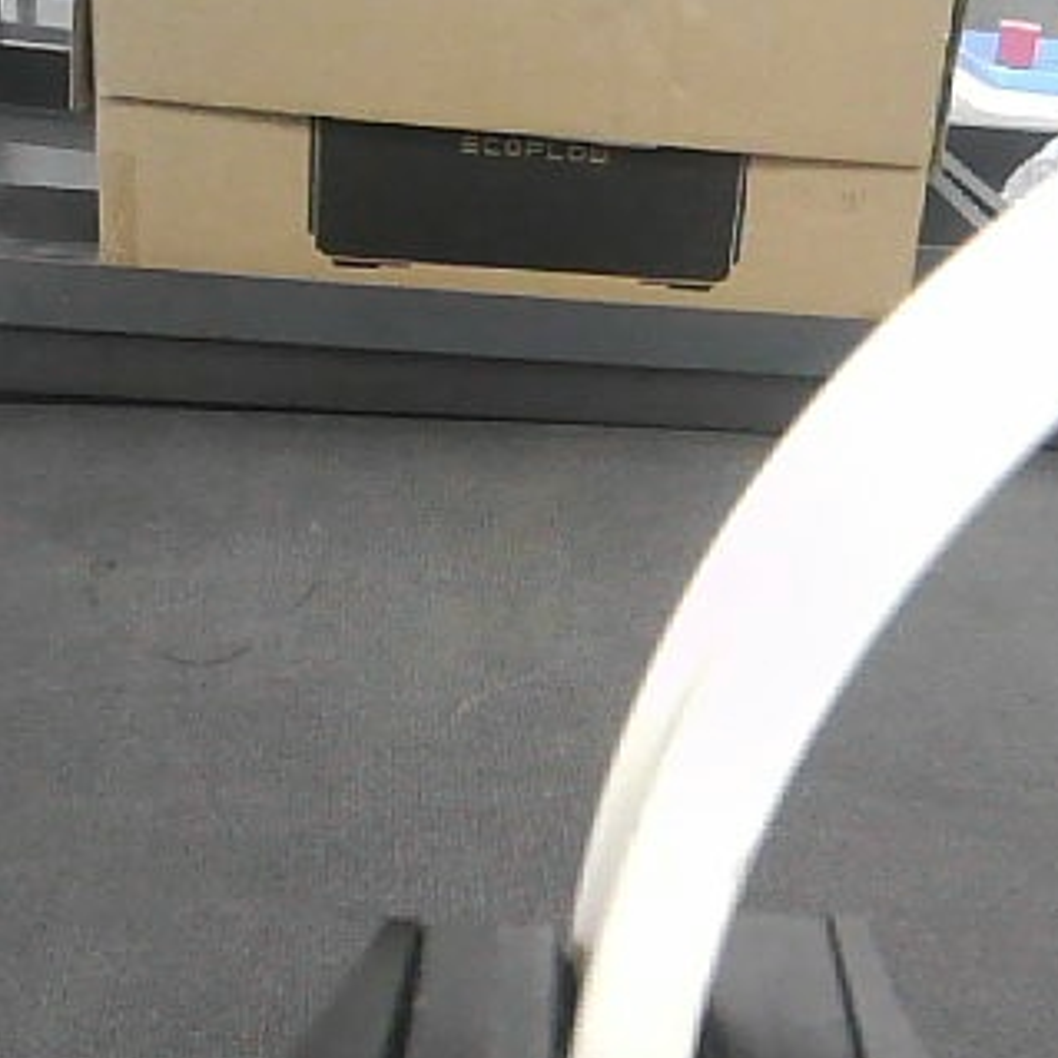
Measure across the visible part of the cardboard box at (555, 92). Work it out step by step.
Actual span ≈ 45.0 cm
Edge pixels: (97, 47), (935, 130)
Span in pixels = √((935 − 97)² + (130 − 47)²) = 842 px
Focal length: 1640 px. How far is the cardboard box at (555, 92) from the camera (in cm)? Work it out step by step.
Depth = focal length × actual span ÷ span in pixels = 1640 × 45.0 ÷ 842 = 87.6 cm
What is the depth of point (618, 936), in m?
0.089
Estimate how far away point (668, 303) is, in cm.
93.1
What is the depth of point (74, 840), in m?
0.577
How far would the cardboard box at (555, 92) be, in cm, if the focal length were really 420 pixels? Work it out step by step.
Depth = focal length × actual span ÷ span in pixels = 420 × 45.0 ÷ 842 = 22.4 cm
